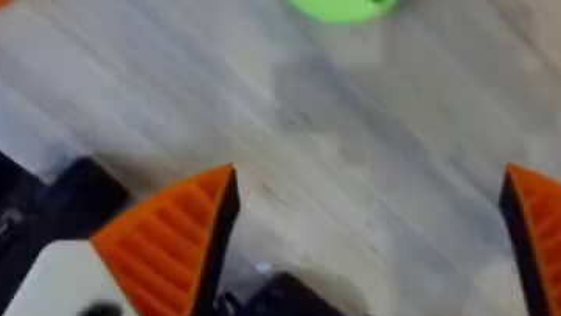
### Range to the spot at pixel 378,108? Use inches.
15.6 in

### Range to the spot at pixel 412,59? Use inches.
14.9 in

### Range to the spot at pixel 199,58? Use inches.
15.7 in

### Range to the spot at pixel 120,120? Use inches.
16.8 in

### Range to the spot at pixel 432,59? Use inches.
14.9 in

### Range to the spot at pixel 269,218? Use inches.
17.4 in

